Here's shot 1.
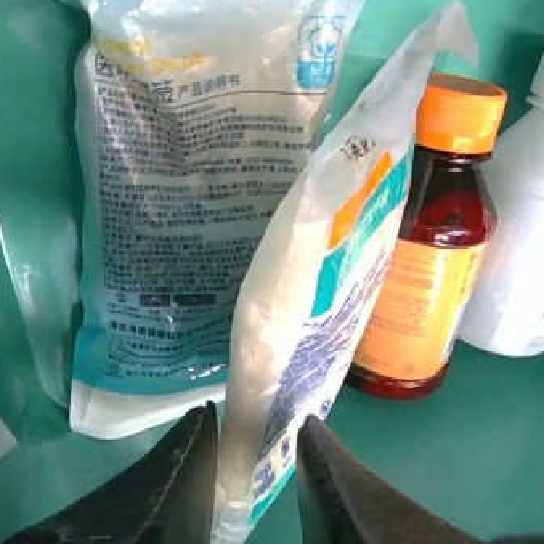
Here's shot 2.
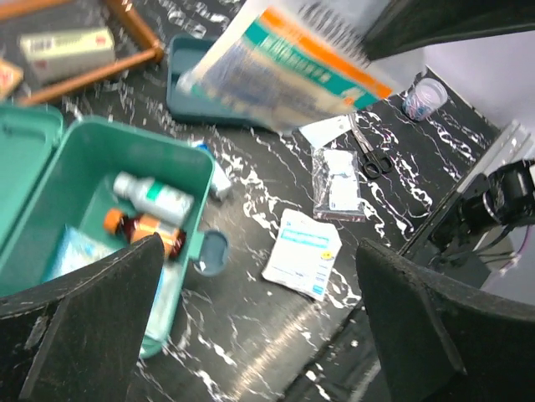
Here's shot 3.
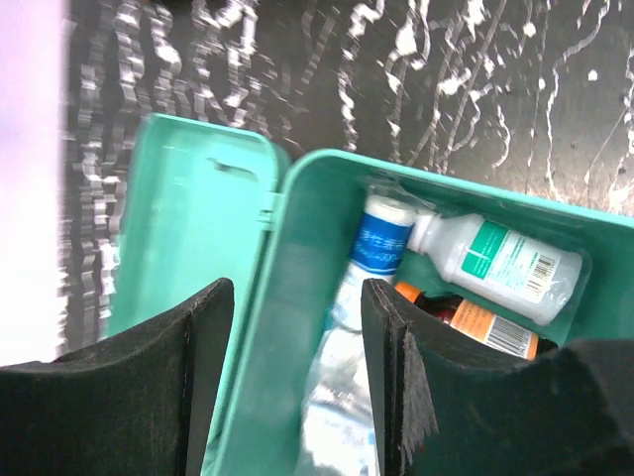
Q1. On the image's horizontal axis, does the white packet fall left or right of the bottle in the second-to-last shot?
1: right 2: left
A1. 1

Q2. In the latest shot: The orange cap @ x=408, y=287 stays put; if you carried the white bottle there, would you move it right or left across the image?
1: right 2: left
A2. 2

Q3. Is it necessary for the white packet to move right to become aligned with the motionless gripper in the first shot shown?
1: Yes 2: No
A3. 2

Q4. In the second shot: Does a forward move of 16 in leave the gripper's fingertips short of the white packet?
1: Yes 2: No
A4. 2

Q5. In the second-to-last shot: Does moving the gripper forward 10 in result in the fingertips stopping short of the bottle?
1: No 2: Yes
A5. 1

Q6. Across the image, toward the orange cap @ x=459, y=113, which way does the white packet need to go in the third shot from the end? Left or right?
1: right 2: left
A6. 1

